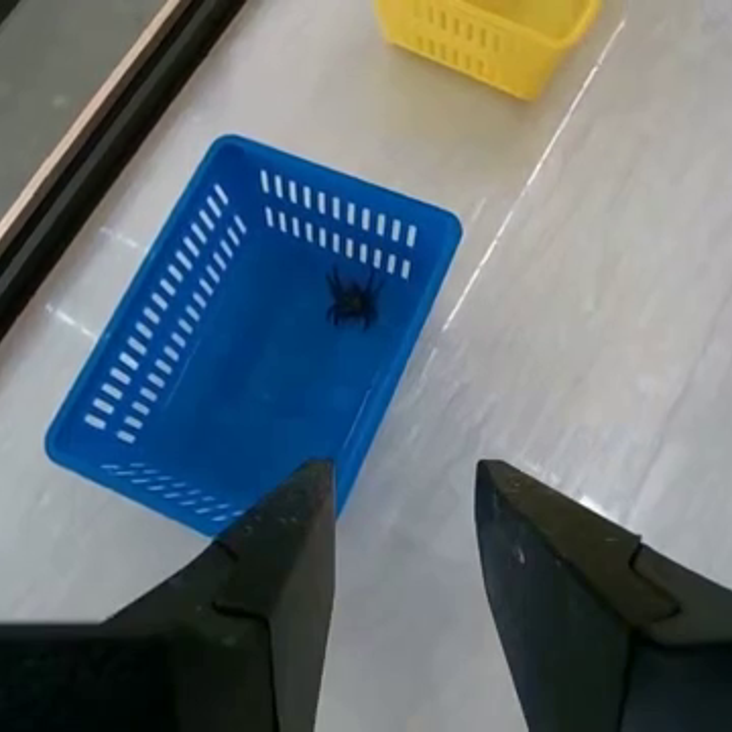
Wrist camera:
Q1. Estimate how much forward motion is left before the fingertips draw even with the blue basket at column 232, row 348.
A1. Around 20.0 centimeters

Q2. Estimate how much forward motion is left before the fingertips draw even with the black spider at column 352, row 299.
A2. Around 20.8 centimeters

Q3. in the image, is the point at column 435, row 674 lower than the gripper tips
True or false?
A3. True

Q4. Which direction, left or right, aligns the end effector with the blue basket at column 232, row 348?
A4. Left

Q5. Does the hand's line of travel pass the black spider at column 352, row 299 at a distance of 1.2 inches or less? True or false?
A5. True

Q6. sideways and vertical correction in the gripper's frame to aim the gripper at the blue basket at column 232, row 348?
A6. 6.5 centimeters left, then 4.0 centimeters down

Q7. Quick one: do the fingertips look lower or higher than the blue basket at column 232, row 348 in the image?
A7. Lower

